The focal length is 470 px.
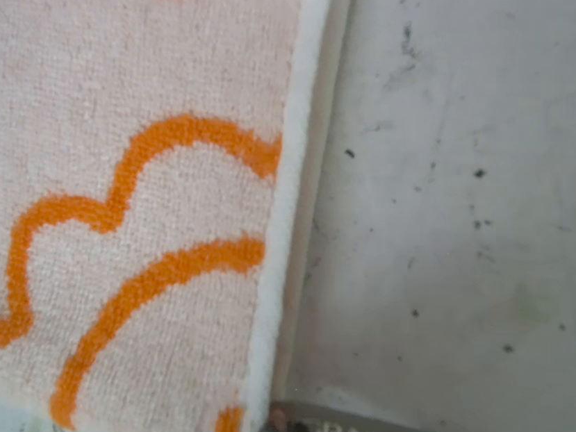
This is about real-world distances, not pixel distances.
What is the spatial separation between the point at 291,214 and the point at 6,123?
0.074m

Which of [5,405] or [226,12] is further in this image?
[5,405]

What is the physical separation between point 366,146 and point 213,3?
44mm

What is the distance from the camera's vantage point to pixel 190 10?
0.098 m

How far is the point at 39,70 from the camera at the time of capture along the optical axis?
0.108 meters

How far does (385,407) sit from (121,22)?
10.2 cm

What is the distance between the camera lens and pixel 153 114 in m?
0.104

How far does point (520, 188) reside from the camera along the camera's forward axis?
9.8 cm

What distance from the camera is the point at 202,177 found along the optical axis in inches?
4.10

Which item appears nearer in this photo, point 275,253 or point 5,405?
point 275,253

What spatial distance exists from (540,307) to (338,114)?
58 millimetres

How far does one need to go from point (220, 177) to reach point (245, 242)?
0.049 ft

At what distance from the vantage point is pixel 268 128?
10.0cm

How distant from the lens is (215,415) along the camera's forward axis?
0.117 meters

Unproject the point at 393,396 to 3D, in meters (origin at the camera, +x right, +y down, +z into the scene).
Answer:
(0.024, 0.039, 0.112)

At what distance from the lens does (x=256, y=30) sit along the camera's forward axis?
0.317 feet

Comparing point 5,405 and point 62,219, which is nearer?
point 62,219

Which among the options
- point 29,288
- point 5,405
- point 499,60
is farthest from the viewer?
point 5,405

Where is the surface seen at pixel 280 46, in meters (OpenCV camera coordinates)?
(-0.002, -0.033, 0.097)

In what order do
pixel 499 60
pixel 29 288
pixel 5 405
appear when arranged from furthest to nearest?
pixel 5 405 → pixel 29 288 → pixel 499 60

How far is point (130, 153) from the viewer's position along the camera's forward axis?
4.18 inches

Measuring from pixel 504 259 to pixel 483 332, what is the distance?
0.63 inches

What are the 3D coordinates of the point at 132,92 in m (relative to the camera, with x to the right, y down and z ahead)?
(-0.035, -0.026, 0.104)
